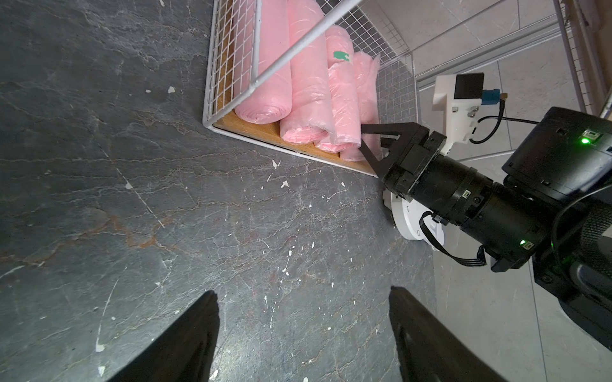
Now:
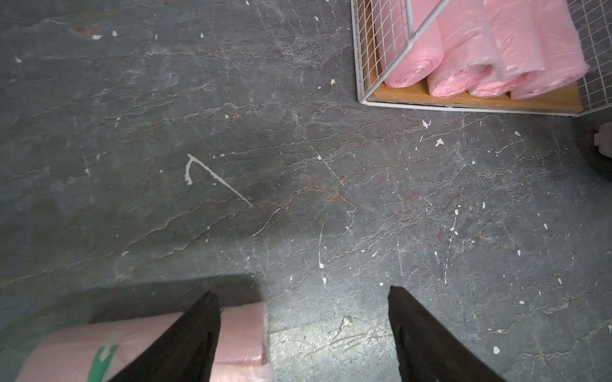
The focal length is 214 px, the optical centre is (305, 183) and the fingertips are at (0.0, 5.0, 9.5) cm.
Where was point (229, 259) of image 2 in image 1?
out of view
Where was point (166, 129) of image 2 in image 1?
out of view
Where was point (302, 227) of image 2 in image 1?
[70, 293]
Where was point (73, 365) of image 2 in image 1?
out of view
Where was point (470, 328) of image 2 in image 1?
[287, 367]
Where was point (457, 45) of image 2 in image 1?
[304, 103]
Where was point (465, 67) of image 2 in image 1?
[307, 124]
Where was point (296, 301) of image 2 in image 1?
out of view
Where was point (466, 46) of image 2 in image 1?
[310, 107]
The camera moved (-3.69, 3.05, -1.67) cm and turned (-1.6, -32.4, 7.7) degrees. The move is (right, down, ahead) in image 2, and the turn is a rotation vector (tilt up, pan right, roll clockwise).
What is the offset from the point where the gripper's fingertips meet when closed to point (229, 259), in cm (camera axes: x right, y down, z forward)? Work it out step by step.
Same point in image 1: out of view, so can't triangulate
Depth by eye ~ 18.1 cm
Right of the camera ~ -6.4 cm
Down from the camera ~ 6.0 cm
From the fingertips = (right, down, depth) - fingertips = (-6.4, 6.0, 18.1) - (0.0, 5.0, 9.5) = (-6.4, 1.0, 8.6) cm
Would the fingertips close on that exact spot? no
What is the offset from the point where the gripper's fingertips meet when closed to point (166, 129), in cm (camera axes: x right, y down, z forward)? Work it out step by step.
Same point in image 1: out of view, so can't triangulate
Depth by eye ~ 18.7 cm
Right of the camera ~ -12.2 cm
Down from the camera ~ -4.4 cm
From the fingertips = (right, down, depth) - fingertips = (-12.2, -4.4, 18.7) - (0.0, 5.0, 9.5) = (-12.2, -9.4, 9.2) cm
Would the fingertips close on that exact spot? no
